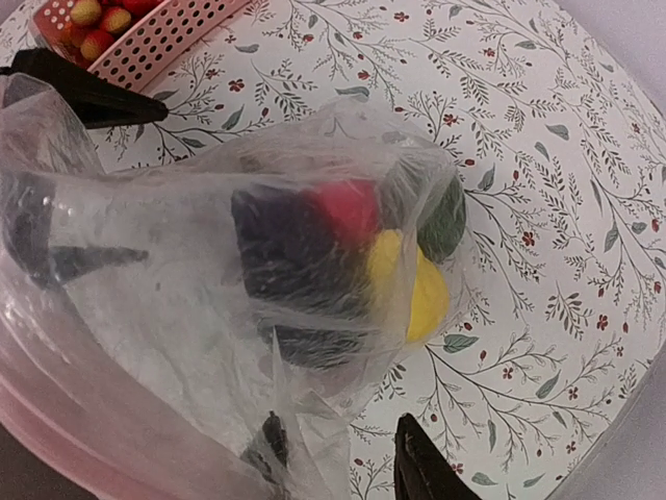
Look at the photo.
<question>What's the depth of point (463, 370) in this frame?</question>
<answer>288 millimetres.</answer>
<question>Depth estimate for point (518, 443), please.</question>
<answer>276 millimetres.</answer>
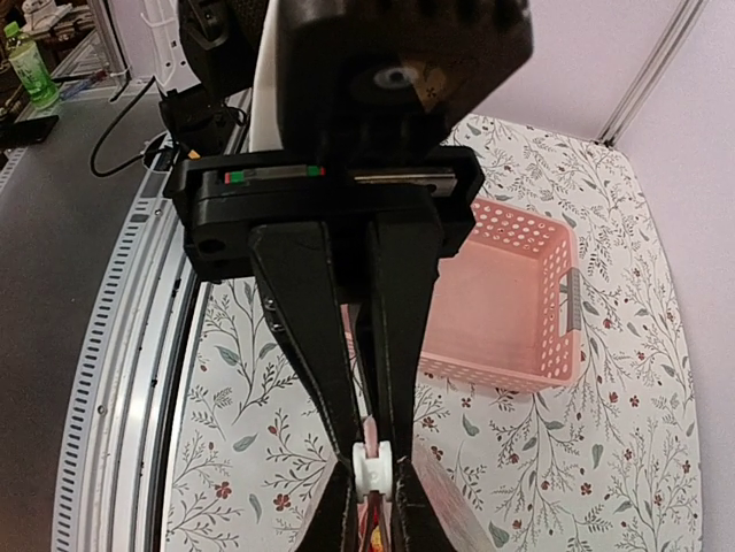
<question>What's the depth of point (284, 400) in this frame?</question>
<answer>397 millimetres.</answer>
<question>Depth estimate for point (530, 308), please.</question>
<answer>475 millimetres.</answer>
